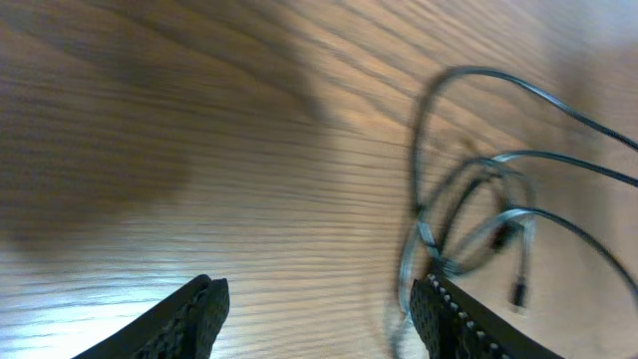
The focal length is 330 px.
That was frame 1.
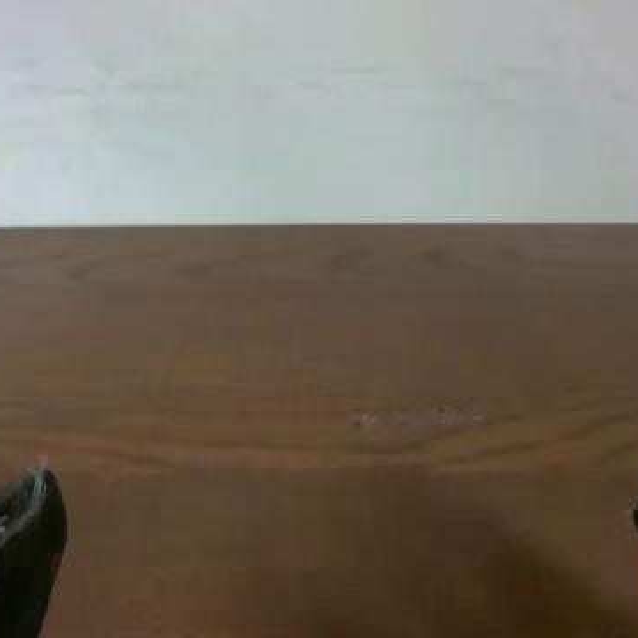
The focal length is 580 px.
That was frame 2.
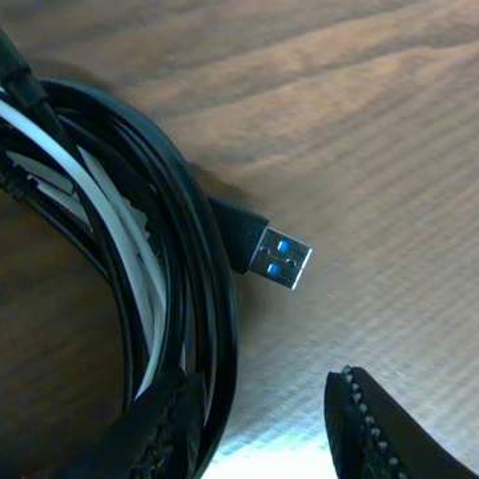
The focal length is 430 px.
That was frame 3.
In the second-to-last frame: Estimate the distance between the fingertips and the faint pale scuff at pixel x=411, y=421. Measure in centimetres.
around 26.8cm
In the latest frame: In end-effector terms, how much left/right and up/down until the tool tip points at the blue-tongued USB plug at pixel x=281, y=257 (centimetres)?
0.5cm to the right; 1.5cm up
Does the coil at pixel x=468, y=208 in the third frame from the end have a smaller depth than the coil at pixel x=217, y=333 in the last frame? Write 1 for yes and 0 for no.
0
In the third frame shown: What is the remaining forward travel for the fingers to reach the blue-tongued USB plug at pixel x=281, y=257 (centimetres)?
around 3.6cm
